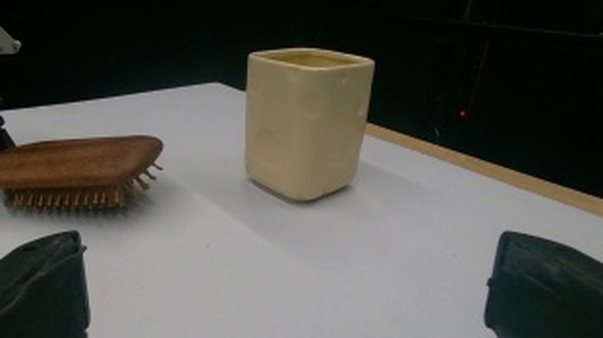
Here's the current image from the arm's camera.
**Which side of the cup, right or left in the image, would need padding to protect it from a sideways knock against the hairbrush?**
left

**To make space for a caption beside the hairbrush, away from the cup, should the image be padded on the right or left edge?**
left

